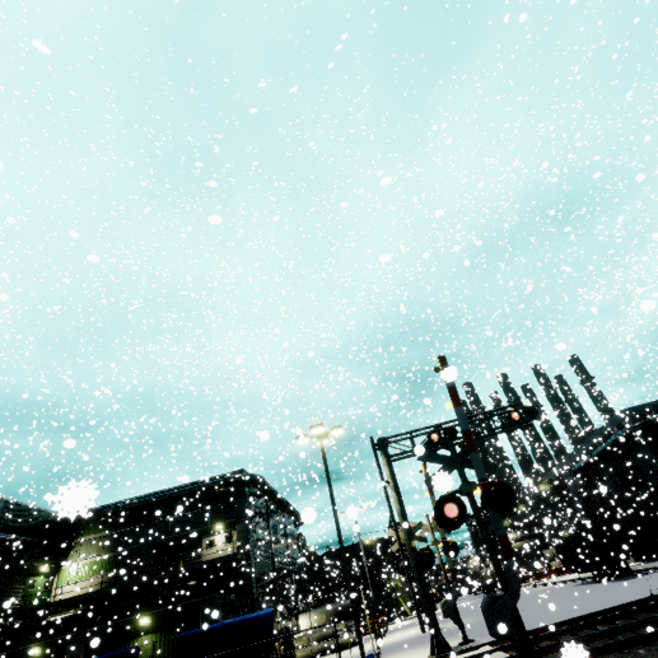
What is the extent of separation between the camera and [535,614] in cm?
2301

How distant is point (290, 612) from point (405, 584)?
113 ft

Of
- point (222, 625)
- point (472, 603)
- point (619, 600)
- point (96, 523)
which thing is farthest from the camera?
point (472, 603)

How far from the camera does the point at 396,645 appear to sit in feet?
80.1

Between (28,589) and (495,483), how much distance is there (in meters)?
38.5

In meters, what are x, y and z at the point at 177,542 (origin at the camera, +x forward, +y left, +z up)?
(35.09, 12.61, -18.20)

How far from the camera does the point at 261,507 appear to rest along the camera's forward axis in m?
41.4

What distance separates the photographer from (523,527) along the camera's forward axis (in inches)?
2995

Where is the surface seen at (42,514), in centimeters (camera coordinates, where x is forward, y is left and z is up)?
(3527, 2370, -1565)

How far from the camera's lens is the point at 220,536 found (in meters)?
34.8

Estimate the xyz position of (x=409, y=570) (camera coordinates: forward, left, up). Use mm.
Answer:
(17000, -3449, -10263)

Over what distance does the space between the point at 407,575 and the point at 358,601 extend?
59968 mm

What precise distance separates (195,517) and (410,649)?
875 inches

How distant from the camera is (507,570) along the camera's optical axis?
8.64m

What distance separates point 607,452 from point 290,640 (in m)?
31.0

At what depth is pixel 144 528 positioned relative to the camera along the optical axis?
118 ft

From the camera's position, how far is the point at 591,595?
24.5 meters

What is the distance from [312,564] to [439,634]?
62.9 metres

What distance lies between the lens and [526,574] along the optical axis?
226 feet

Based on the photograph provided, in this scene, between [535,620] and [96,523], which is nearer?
[535,620]

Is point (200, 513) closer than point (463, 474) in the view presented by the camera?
No

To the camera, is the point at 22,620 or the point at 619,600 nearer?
the point at 619,600

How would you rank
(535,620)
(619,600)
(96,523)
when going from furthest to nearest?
(96,523)
(535,620)
(619,600)
